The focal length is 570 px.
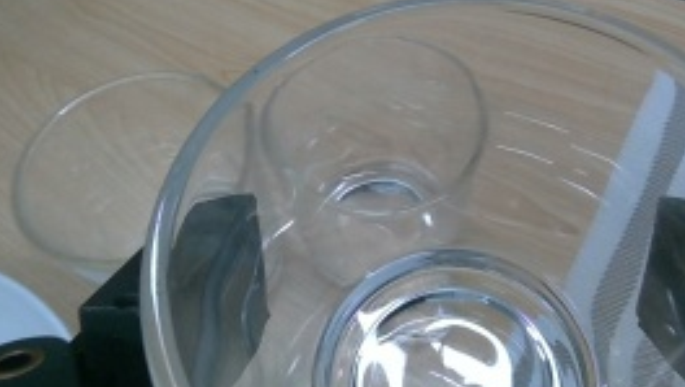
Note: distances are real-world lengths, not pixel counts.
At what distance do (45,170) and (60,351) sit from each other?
0.253 meters

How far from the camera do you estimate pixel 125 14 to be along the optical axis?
0.350 meters

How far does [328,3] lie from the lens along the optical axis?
34.0cm

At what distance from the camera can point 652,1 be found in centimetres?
31.9

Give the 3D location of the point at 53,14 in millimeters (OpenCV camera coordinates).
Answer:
(-170, -107, 355)

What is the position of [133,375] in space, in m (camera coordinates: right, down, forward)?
(-0.024, 0.022, 0.070)

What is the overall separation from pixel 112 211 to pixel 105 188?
1.5cm

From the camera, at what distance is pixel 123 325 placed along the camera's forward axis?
69 mm

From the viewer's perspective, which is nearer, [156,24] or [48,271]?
[48,271]

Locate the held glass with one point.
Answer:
(499, 258)

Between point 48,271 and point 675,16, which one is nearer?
point 48,271

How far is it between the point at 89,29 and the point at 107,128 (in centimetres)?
8.0

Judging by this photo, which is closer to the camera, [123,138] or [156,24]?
[123,138]

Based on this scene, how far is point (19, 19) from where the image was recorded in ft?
1.162

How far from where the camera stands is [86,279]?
0.257 m

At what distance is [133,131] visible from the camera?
299mm

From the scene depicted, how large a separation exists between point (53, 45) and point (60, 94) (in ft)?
0.134

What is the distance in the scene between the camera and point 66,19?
0.351 metres
